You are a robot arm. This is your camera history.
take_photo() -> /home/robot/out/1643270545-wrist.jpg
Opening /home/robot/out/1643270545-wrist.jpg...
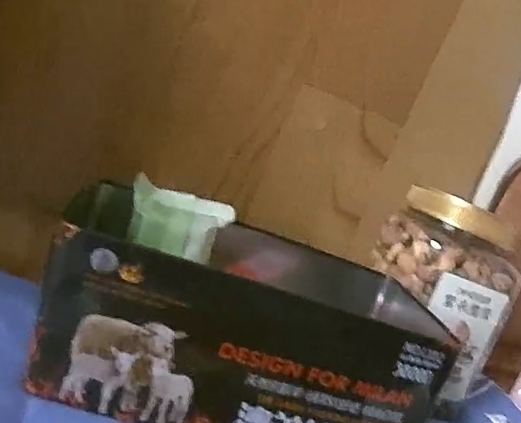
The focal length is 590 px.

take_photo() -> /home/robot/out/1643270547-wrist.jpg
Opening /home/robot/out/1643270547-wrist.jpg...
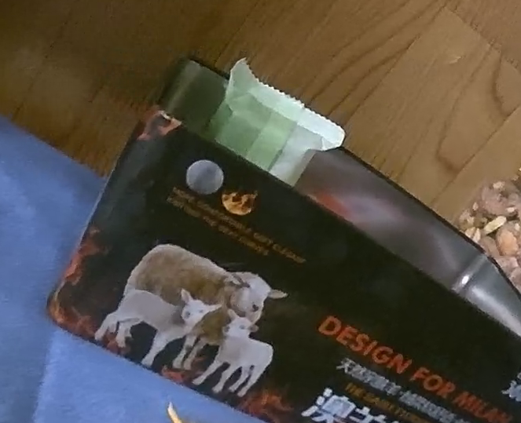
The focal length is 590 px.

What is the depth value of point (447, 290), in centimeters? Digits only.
19.3
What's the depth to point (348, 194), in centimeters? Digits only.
31.1
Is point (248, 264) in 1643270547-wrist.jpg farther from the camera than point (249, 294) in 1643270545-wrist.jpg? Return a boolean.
False
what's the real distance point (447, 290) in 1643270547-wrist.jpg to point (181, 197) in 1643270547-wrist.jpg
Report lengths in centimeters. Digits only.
9.5
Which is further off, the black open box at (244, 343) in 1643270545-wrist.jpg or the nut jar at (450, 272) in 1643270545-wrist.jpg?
nut jar
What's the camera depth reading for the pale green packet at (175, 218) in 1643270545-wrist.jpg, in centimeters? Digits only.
34.4
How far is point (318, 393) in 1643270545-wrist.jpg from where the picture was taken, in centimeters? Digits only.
26.4
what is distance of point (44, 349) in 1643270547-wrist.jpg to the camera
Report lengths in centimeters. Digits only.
17.8
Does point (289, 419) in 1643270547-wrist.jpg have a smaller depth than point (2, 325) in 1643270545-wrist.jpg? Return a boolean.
True
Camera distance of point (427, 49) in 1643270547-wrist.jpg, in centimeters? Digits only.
34.0
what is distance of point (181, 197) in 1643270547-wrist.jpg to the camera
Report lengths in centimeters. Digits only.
17.6
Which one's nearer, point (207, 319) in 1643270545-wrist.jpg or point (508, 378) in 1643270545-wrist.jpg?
point (207, 319) in 1643270545-wrist.jpg
